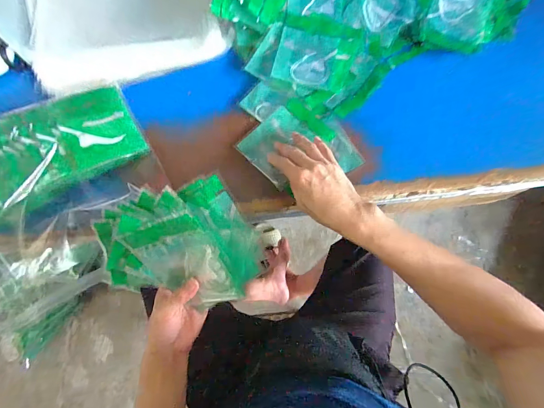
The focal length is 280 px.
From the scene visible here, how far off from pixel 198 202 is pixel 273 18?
35.9 cm

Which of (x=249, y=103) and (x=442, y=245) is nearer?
(x=249, y=103)

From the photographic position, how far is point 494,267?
108.1 cm

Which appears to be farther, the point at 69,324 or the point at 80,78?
the point at 69,324

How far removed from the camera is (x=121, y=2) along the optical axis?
59.3 centimetres

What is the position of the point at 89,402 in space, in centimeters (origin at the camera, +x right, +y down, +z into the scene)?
(-66.4, 72.4, 98.4)

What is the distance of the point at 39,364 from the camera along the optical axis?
3.312ft

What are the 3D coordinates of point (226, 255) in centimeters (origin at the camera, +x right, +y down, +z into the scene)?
(-6.0, 6.8, 36.1)

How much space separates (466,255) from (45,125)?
1.392m

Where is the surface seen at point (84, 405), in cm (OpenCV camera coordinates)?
(-68.2, 73.4, 98.3)

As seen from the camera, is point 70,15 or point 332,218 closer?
point 332,218

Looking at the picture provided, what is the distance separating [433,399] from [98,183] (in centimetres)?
118.1

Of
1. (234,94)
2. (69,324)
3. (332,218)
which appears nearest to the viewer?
(332,218)

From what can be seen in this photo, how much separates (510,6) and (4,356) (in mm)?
1803

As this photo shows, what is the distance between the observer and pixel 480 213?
1143mm

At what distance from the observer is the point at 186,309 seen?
0.395 meters

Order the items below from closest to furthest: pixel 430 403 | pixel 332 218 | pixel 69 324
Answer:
pixel 332 218 → pixel 430 403 → pixel 69 324

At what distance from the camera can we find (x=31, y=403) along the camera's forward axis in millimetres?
980

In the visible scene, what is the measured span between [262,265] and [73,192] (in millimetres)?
616

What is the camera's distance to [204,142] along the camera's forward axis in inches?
17.97

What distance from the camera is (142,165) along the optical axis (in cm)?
44.2

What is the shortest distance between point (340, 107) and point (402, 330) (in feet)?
2.965

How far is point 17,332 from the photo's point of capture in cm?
101.7
